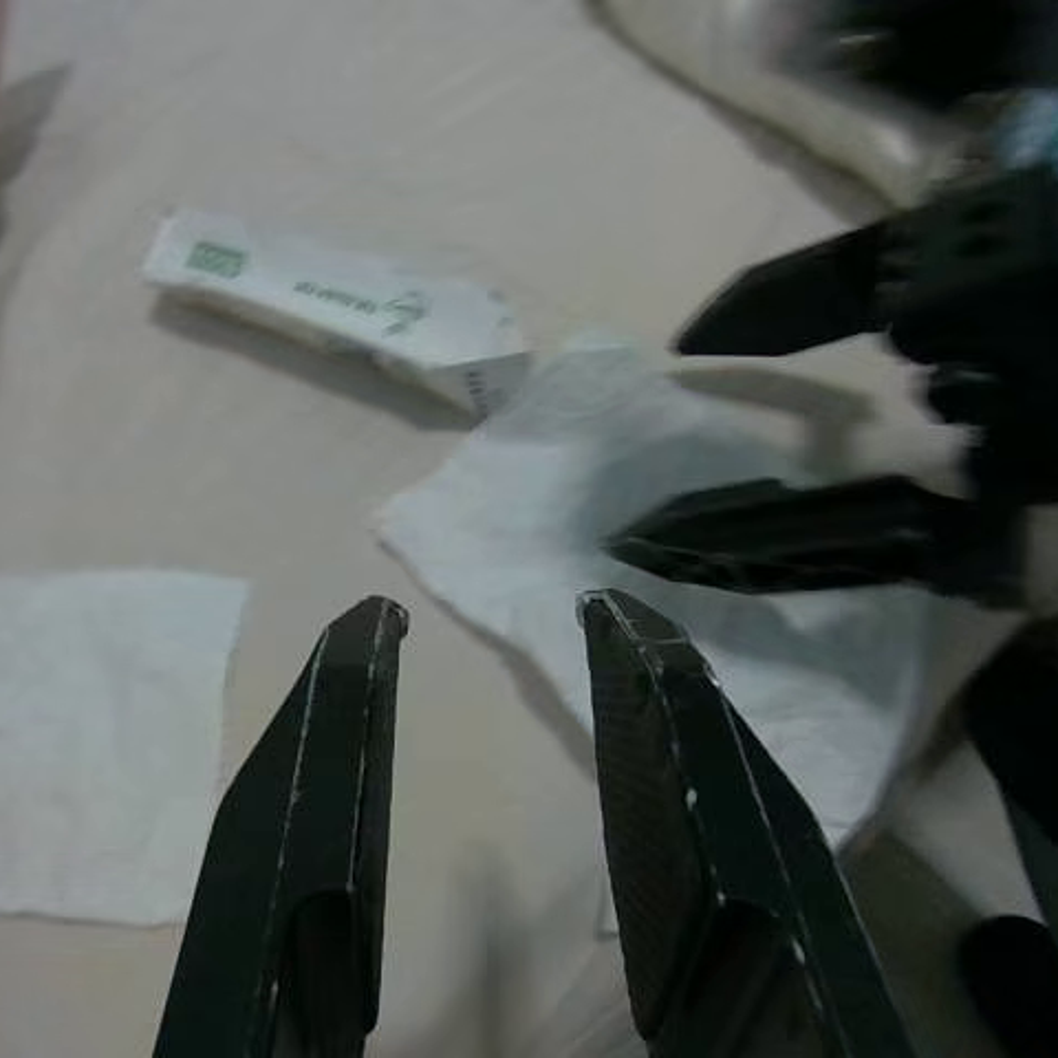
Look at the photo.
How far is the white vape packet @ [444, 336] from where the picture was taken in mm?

around 279 mm

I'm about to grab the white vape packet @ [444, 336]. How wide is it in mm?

around 36 mm

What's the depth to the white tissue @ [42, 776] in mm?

around 248 mm

